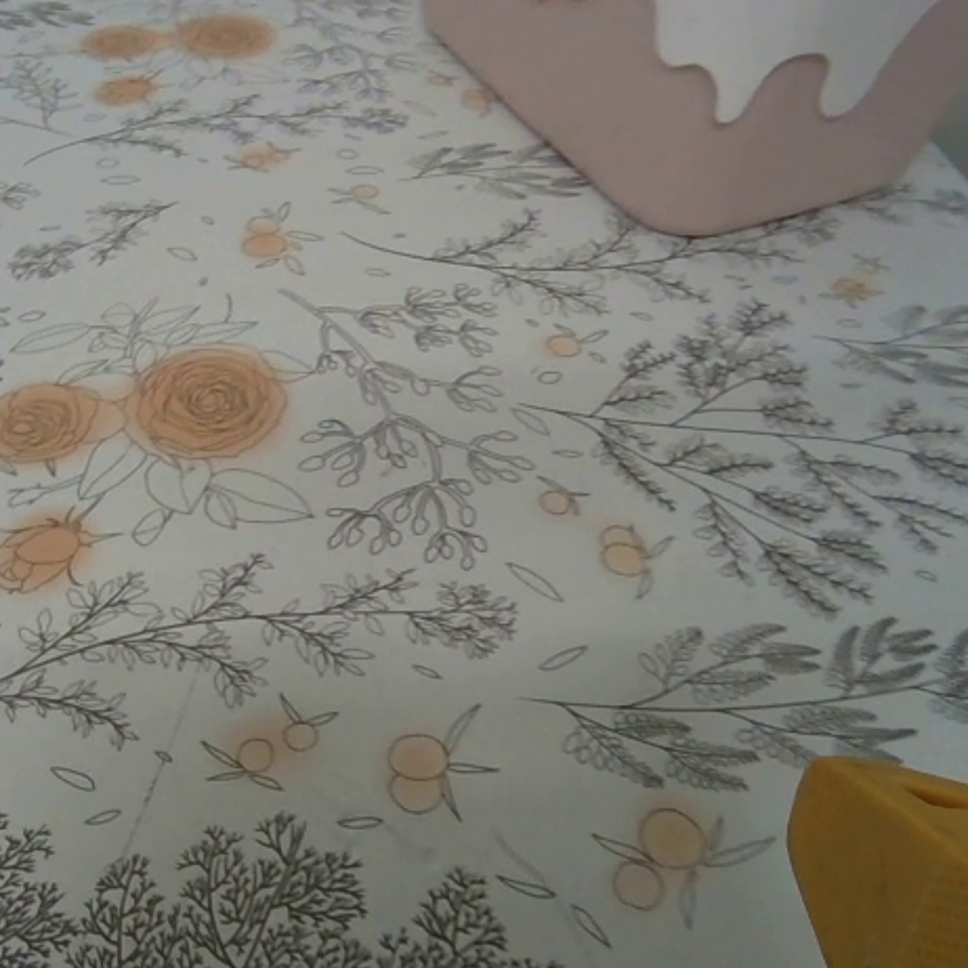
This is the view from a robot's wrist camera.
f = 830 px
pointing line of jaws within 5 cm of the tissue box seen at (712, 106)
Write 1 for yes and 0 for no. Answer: 0
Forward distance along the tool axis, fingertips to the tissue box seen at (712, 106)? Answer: About 17.3 cm, forward only.
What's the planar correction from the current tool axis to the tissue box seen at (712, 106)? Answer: Move 8.9 cm to the right and 7.0 cm up.
